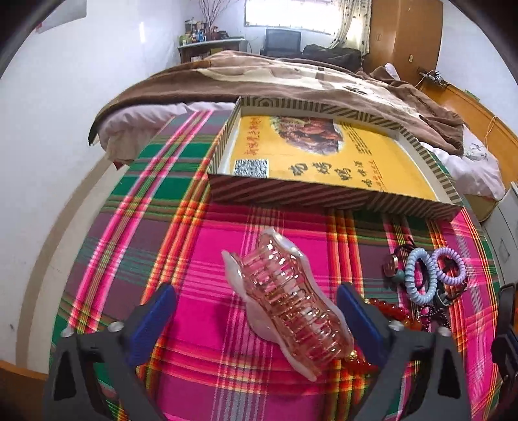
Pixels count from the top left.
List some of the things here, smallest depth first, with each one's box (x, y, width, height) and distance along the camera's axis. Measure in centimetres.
1. pink hair claw clip: [222, 228, 131, 153]; 8.9 cm
2. red bead bracelet: [342, 299, 80, 76]; 10.0 cm
3. striped cardboard box lid: [208, 97, 256, 124]; 17.2 cm
4. bed: [52, 97, 448, 324]; 17.2 cm
5. brown blanket: [89, 51, 374, 104]; 60.1 cm

